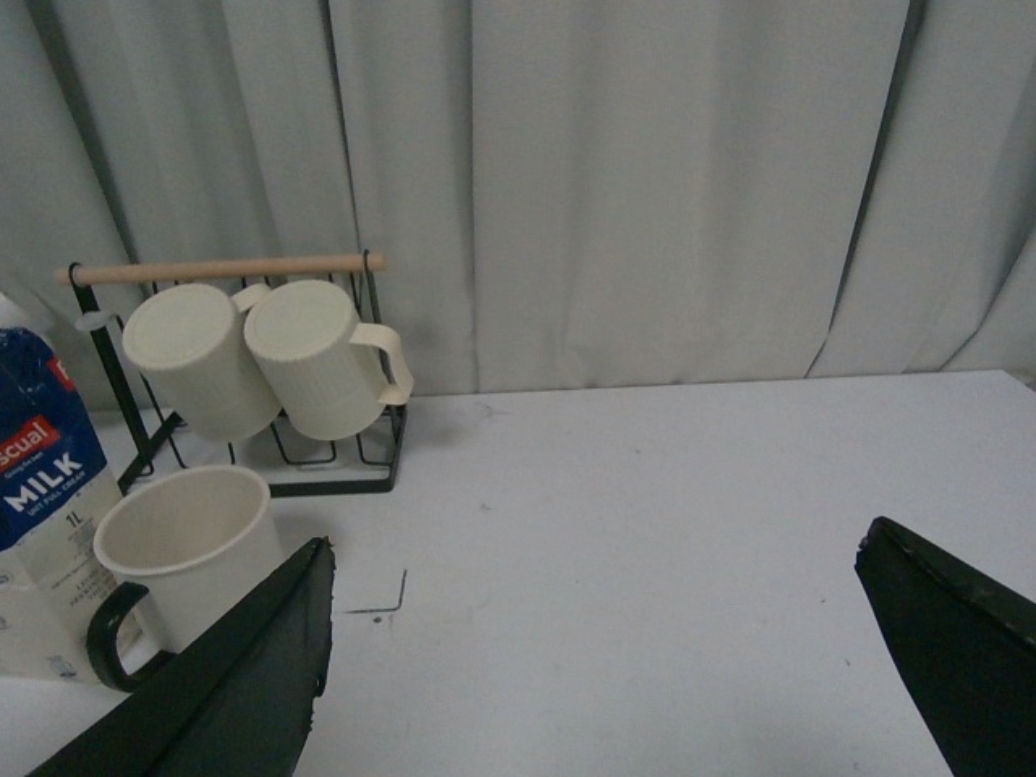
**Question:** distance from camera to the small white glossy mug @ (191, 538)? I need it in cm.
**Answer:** 42.0 cm.

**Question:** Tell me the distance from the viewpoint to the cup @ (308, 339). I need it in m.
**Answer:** 0.425 m.

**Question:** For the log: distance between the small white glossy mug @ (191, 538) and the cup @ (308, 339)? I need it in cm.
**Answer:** 15.1 cm.

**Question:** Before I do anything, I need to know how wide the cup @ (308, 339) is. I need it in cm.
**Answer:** 8.4 cm.

